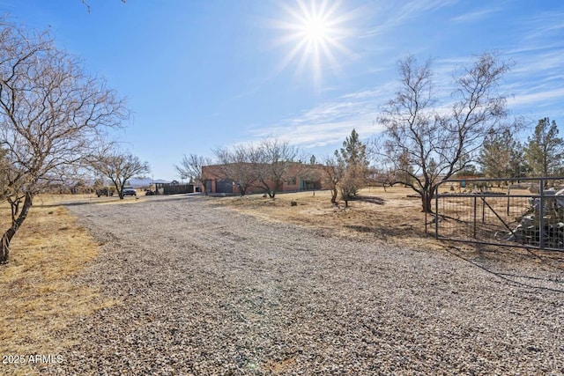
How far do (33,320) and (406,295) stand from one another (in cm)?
470

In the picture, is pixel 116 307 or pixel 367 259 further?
pixel 367 259

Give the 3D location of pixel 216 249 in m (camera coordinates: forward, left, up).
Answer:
(7.02, 1.59, -1.50)

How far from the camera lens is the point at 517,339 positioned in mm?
2773

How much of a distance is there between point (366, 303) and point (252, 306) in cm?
144

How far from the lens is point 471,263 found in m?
5.43

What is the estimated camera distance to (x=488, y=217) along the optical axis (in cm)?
1059

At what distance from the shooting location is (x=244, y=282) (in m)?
4.60

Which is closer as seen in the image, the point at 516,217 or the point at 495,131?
the point at 516,217

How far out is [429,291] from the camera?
4.06 metres

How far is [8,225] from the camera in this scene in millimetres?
11672

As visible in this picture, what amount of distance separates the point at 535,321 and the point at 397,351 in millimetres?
1741

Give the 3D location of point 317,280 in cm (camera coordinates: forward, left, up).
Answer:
(461, -57, -147)

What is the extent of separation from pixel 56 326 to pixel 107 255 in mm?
3722

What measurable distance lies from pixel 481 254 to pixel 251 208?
1331 cm

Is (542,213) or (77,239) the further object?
(77,239)

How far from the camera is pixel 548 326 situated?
301 cm

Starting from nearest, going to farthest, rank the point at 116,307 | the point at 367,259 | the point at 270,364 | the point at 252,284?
the point at 270,364 < the point at 116,307 < the point at 252,284 < the point at 367,259

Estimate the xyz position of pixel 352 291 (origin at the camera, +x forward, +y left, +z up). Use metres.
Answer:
(4.12, -1.01, -1.47)

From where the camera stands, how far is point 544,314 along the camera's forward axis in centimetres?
326

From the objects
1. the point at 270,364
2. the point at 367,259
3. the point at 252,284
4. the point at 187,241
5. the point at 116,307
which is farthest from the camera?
the point at 187,241

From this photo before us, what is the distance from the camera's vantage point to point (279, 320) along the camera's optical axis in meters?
3.26

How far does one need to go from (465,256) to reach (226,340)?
5301 millimetres
